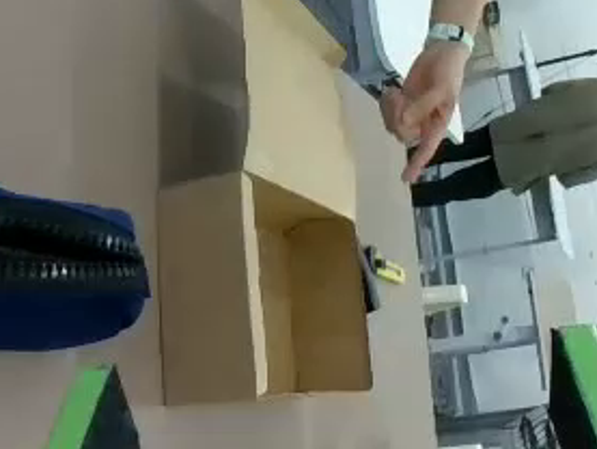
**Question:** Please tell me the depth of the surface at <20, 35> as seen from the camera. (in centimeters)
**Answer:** Looks like 51.6 centimeters.

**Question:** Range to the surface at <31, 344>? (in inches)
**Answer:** 17.9 inches or so.

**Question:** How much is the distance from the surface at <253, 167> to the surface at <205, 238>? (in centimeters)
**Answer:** My estimate is 6.9 centimeters.

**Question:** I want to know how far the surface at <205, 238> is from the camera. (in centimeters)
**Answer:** I'd estimate 62.1 centimeters.

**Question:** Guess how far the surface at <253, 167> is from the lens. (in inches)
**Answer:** Roughly 24.8 inches from the viewpoint.

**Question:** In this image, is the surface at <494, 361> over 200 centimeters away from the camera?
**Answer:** yes

